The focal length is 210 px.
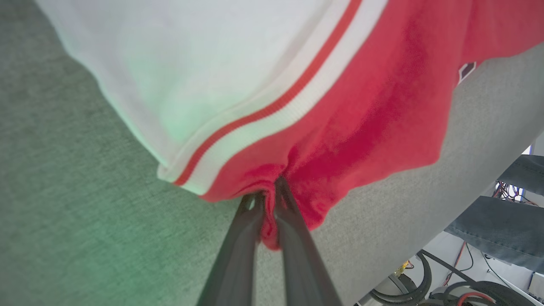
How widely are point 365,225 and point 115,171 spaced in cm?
14.4

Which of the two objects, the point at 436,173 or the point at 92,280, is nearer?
the point at 92,280

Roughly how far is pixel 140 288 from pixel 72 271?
28 millimetres

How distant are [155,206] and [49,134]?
4.3cm

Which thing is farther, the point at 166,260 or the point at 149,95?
the point at 166,260

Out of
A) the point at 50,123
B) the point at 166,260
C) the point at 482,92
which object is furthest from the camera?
the point at 482,92

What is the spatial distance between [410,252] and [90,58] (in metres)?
0.25

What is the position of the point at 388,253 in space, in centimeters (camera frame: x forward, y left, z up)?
(16.6, -9.6, -8.7)

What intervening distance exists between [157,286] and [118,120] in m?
0.08

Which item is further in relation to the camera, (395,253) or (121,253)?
(395,253)

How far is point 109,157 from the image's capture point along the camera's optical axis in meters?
0.07

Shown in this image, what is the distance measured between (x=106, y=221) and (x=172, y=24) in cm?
7.7

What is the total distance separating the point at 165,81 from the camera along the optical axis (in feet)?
0.23

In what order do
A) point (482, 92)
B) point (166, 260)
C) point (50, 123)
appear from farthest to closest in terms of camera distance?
1. point (482, 92)
2. point (166, 260)
3. point (50, 123)

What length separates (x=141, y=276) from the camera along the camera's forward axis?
0.09 meters

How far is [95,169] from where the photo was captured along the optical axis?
0.241 feet

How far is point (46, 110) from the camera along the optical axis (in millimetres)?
64

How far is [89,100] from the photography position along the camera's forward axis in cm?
6.8

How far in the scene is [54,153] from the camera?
6.8 cm

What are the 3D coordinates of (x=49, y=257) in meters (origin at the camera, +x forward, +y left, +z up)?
(0.075, 0.086, -0.043)

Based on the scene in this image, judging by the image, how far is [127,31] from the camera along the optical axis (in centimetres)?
6.4

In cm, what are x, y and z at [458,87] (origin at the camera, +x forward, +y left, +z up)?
(13.7, -12.9, 4.0)

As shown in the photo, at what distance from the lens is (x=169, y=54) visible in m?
0.07
